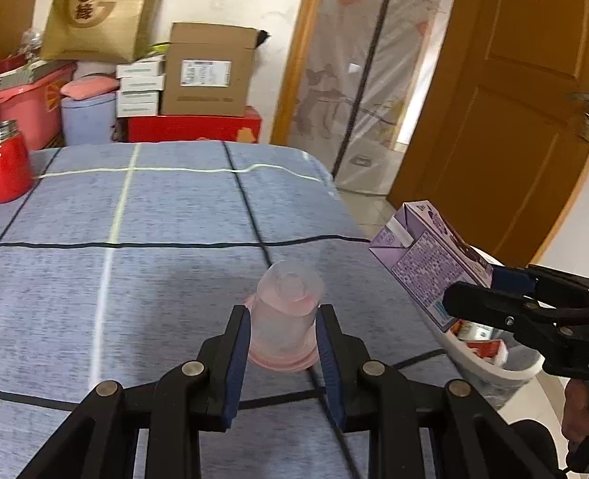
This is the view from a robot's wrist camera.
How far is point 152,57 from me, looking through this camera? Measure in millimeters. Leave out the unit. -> 590
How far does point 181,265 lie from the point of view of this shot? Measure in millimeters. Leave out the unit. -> 252
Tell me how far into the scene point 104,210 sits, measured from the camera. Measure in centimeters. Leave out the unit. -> 28.2
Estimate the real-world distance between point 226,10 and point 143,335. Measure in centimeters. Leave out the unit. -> 93.4
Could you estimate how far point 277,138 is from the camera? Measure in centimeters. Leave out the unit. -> 101.3
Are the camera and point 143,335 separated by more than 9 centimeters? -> Yes
